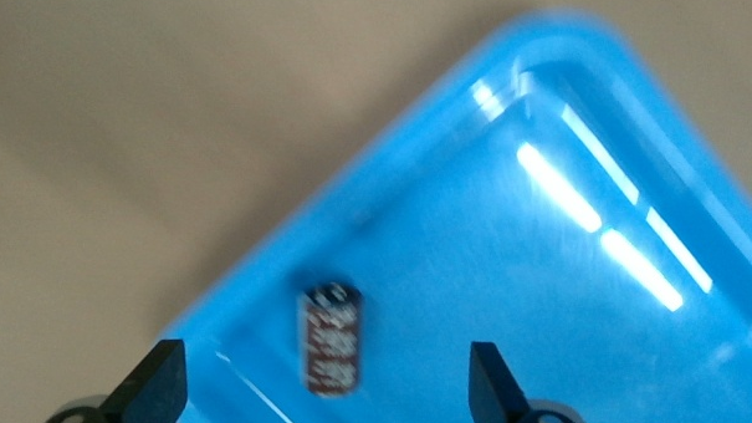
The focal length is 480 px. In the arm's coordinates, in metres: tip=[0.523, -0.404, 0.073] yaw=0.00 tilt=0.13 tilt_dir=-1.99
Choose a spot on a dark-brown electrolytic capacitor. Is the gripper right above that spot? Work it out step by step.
Dark-brown electrolytic capacitor: pixel (333, 339)
Where the gripper would land: (340, 304)
Gap right in the image ~ -0.003 m
Gap up in the image ~ -0.014 m
Image right, in the arm's axes = (cos(yaw), sin(yaw)) = (cos(0.00), sin(0.00)) = (1.000, 0.000)
Image up, in the arm's axes = (-sin(yaw), cos(yaw)) = (0.000, 1.000)
Move = gap right * image right + gap up * image up = -0.003 * (1.000, 0.000) + (-0.014) * (0.000, 1.000) = (-0.003, -0.014) m
New position = tip + move = (0.523, -0.404) + (-0.003, -0.014) = (0.520, -0.418) m
Length of the move = sqrt((-0.003)**2 + (-0.014)**2) = 0.014 m
Lined up (within 0.02 m)? 0.014 < 0.02, so yes
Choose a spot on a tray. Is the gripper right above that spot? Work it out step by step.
Tray: pixel (552, 292)
Where the gripper would land: (340, 304)
Gap right in the image ~ 0.101 m
Gap up in the image ~ -0.007 m, after correcting for the viewing angle (in raw pixels, the point is above the landing spot)
Image right, in the arm's axes = (cos(yaw), sin(yaw)) = (cos(0.00), sin(0.00)) = (1.000, 0.000)
Image up, in the arm's axes = (-sin(yaw), cos(yaw)) = (0.000, 1.000)
Move = gap right * image right + gap up * image up = 0.101 * (1.000, 0.000) + (-0.007) * (0.000, 1.000) = (0.101, -0.007) m
New position = tip + move = (0.523, -0.404) + (0.101, -0.007) = (0.624, -0.411) m
Length of the move = sqrt(0.101**2 + (-0.007)**2) = 0.101 m
Lined up (within 0.02 m)? 0.101 >= 0.02, so no
